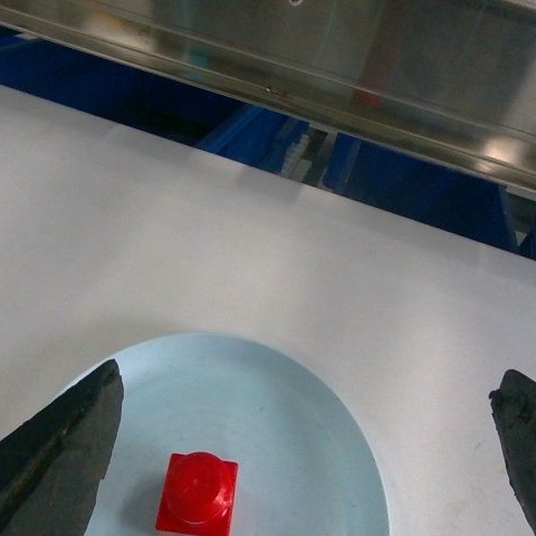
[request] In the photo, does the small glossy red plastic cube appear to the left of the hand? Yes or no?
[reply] yes
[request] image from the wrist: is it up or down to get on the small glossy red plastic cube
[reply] To face the small glossy red plastic cube head-on, the arm should shift in its camera frame down.
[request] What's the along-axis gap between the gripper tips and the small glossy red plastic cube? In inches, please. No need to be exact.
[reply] The gripper's remaining advance to be level with the small glossy red plastic cube is 2 in.
